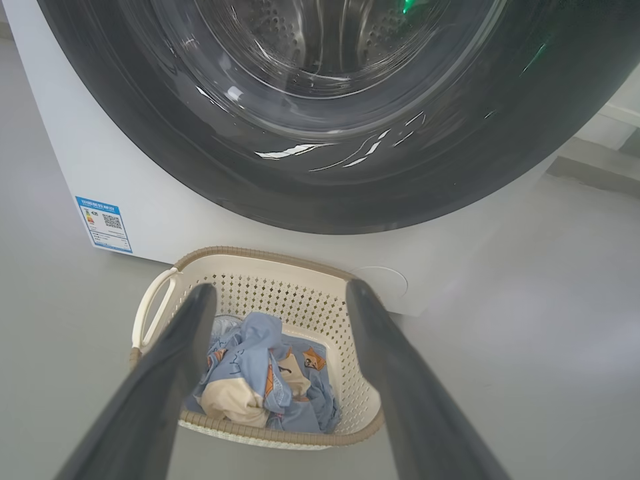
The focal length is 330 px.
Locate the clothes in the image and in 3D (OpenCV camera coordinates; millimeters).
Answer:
(264, 380), at (-58, 147, 343)

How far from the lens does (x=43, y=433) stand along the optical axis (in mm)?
345

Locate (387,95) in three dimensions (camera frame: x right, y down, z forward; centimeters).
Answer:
(6.6, -14.0, 32.8)

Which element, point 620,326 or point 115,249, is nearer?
point 115,249

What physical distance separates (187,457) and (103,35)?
0.44 m

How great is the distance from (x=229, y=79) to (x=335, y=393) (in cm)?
41.6

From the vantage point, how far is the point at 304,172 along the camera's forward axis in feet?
1.14

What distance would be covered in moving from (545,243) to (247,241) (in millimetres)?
755

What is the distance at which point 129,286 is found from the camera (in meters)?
0.50

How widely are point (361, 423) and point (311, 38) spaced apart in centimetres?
40.7

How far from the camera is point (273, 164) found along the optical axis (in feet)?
1.13

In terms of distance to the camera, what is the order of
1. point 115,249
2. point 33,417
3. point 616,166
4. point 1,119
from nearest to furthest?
1. point 33,417
2. point 115,249
3. point 1,119
4. point 616,166

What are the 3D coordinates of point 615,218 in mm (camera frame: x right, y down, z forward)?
(865, -64, 1026)

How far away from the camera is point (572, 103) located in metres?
0.27

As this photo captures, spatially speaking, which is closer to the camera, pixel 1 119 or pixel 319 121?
pixel 319 121

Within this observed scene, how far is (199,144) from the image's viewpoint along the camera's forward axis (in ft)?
1.08

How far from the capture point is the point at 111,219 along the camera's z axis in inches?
18.01

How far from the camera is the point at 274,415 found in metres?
0.36
